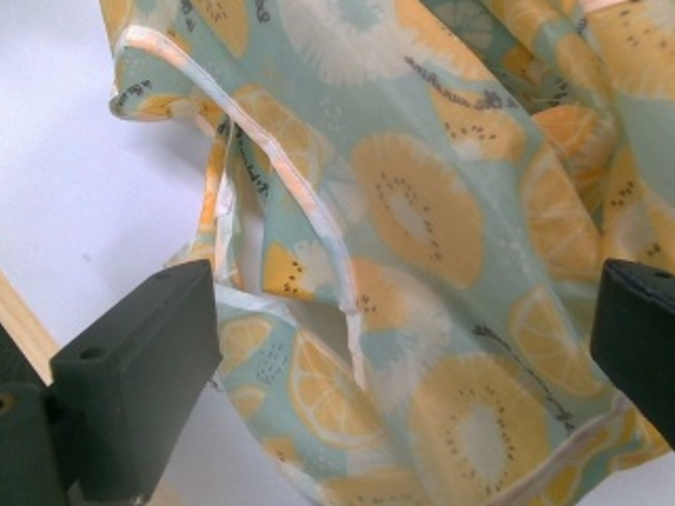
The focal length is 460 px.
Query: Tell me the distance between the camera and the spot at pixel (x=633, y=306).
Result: 79 millimeters
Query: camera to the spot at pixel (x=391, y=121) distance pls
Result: 93 millimeters
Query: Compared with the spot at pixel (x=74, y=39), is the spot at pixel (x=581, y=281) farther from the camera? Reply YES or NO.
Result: NO
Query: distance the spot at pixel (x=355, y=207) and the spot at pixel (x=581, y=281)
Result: 57 millimeters
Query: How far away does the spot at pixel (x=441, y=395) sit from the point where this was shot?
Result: 111 millimeters
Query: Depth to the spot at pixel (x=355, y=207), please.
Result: 107 millimeters
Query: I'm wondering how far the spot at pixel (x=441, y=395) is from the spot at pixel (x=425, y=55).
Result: 78 millimeters
